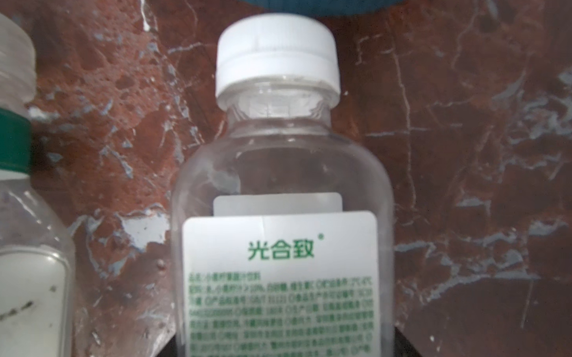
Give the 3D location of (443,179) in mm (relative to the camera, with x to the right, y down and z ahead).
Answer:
(69, 1, 118)

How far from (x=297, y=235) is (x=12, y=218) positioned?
0.09 m

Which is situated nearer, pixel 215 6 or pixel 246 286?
pixel 246 286

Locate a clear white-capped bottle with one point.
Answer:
(282, 189)

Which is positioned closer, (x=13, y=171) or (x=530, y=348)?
(x=13, y=171)

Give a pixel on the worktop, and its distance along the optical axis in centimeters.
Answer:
(490,149), 11.9 centimeters

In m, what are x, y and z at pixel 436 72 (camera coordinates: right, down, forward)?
(0.066, -0.044, 0.118)

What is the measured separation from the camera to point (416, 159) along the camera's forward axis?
0.12 meters

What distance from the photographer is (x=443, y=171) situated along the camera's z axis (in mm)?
118

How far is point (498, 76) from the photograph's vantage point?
119 millimetres

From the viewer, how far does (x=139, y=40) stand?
0.365 feet

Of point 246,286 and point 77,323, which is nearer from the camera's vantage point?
point 246,286

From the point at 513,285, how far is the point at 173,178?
156 millimetres

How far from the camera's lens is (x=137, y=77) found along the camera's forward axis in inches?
4.37

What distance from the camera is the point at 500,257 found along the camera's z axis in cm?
11.9

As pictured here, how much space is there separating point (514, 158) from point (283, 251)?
119mm

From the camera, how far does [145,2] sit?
11.1 centimetres

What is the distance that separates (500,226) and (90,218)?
17.7 centimetres

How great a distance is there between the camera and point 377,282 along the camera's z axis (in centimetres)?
7.0
